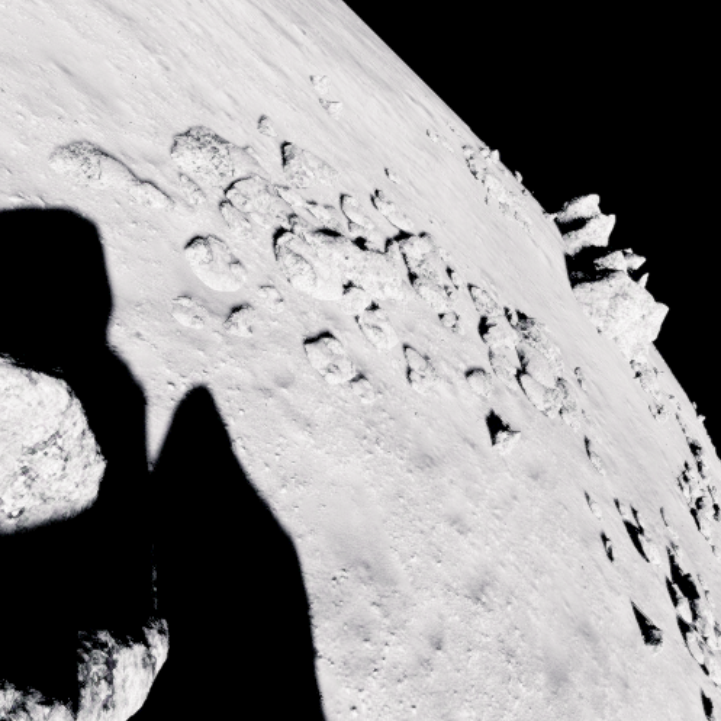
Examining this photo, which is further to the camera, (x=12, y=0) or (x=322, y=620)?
(x=12, y=0)

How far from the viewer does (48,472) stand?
2430 millimetres

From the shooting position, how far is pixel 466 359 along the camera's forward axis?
11552mm

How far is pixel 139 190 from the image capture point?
21.8 ft

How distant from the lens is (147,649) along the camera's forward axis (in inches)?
99.0

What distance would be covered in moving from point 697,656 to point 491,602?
367 inches

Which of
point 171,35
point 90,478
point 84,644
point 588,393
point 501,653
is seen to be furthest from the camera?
point 588,393

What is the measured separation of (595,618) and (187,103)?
1328 centimetres

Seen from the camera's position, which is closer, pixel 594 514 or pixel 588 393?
pixel 594 514

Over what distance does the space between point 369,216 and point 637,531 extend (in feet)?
38.0

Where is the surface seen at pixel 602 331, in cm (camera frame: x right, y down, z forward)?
(1199, -139, 2355)

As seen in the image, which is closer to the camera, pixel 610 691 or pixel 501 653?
pixel 501 653

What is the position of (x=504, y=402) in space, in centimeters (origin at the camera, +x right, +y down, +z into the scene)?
(361, 108, 1180)

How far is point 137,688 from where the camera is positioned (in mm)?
2342

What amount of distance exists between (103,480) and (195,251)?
4020 millimetres

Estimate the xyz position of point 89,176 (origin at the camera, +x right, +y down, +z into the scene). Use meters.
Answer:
(-3.65, -2.47, 6.24)

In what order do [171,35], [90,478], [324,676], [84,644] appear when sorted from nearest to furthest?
1. [84,644]
2. [90,478]
3. [324,676]
4. [171,35]

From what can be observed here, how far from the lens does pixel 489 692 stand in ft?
21.0

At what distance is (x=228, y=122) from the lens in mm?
9795

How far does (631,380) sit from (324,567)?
22.6 metres

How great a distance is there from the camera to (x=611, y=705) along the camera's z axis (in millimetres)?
8444

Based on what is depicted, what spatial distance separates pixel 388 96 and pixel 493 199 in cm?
653

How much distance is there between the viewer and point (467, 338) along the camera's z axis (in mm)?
12199
